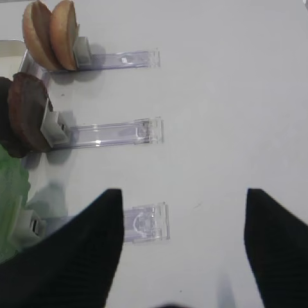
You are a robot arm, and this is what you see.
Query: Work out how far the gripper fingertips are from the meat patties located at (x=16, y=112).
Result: My estimate: 267 mm.
